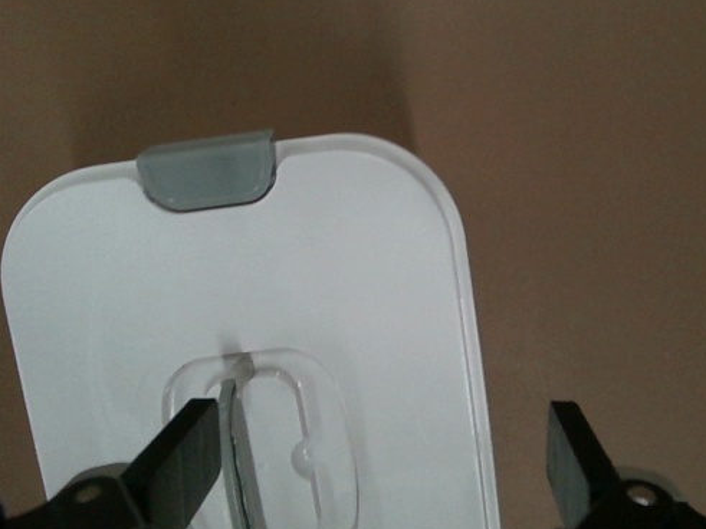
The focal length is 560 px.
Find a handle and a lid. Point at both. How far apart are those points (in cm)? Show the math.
Handle: pixel (239, 470), depth ≈ 28.0 cm
Lid: pixel (373, 259), depth ≈ 27.4 cm
Gap across the image ≈ 12.7 cm
Depth gap = 28.0 − 27.4 = 0.6 cm
Distance = √(gap across the image² + depth gap²) = √(12.7² + 0.6²) = 12.7 cm
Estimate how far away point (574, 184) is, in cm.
42.2
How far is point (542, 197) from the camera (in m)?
0.423
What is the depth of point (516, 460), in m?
0.449
